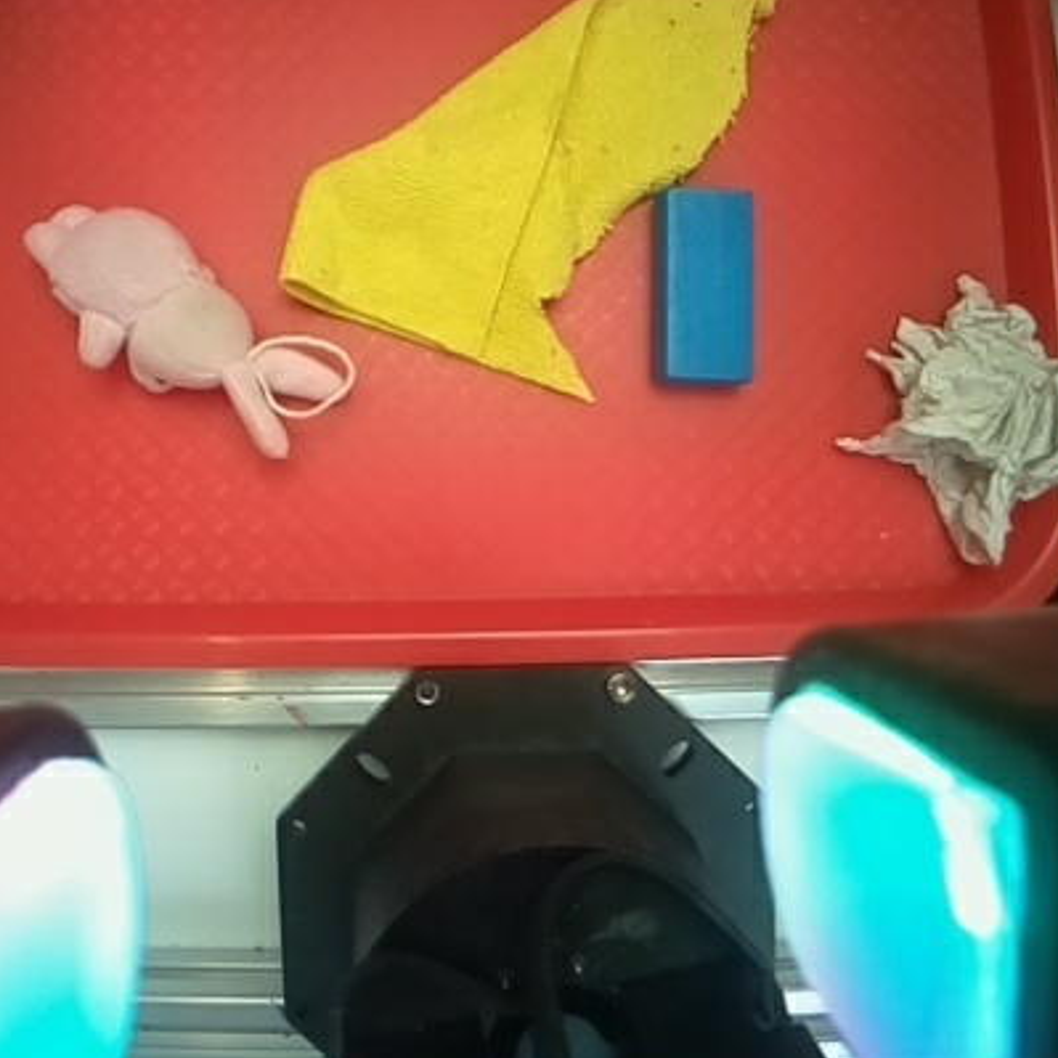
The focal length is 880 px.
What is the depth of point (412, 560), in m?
0.28
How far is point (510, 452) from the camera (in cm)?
28.5
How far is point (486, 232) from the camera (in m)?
0.27
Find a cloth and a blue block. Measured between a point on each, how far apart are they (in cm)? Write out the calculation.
Cloth: at (526, 171), depth ≈ 26.8 cm
Blue block: at (704, 282), depth ≈ 27.4 cm
Difference across the image ≈ 6.5 cm
Depth difference = 27.4 - 26.8 = 0.6 cm
Distance = sqrt(difference across the image^2 + depth difference^2) = sqrt(6.5^2 + 0.6^2) = 6.5 cm
